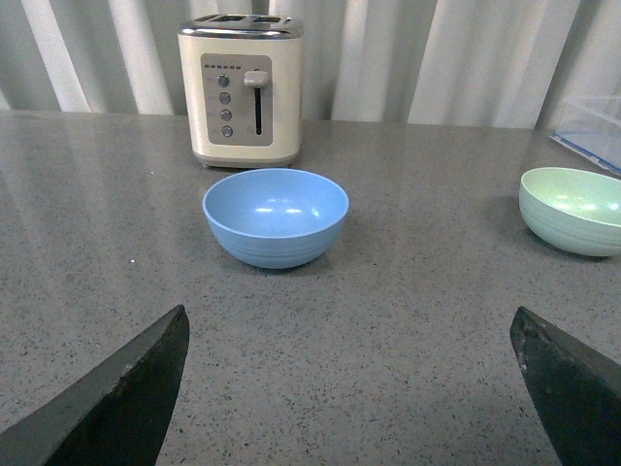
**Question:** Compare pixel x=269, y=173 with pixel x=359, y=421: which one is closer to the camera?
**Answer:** pixel x=359, y=421

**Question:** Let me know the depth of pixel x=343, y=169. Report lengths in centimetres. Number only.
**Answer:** 56.4

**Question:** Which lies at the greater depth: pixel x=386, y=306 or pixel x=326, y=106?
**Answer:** pixel x=326, y=106

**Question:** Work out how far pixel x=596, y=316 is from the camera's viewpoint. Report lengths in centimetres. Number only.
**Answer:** 32.1

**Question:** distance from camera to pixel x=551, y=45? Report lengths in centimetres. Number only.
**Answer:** 70.3

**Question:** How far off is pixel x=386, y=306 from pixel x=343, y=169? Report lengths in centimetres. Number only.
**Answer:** 28.9

